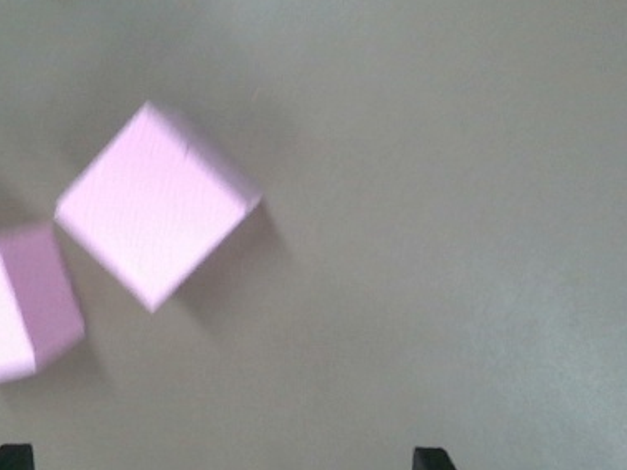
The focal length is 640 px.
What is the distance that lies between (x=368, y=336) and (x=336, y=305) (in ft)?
0.07

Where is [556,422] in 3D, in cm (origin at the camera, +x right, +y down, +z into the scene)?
(12.3, 9.6, 33.4)

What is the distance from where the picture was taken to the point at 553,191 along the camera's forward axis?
0.32m

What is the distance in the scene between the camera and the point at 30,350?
0.28 metres

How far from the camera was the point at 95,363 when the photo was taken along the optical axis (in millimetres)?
341

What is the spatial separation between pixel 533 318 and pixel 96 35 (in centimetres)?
26.2

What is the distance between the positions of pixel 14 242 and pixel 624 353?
302 mm

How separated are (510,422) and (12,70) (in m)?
0.32

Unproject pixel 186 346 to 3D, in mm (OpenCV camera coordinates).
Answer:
(-68, 60, 338)

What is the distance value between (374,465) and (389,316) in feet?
0.27

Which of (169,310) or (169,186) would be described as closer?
(169,186)

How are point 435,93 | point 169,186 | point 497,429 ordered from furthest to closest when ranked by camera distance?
1. point 497,429
2. point 435,93
3. point 169,186

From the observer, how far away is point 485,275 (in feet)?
1.07

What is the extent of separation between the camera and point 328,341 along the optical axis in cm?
33.4

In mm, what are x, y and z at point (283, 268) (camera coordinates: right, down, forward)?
(-16, 17, 330)

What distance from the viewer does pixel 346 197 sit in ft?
1.06

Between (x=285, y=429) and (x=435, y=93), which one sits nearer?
(x=435, y=93)

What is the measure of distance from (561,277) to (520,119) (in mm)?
80

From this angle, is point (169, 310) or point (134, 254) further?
point (169, 310)

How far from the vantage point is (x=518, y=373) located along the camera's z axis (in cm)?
33.1

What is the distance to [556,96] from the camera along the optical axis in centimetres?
31.3

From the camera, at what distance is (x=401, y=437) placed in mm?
339

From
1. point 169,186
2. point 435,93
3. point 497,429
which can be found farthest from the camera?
point 497,429
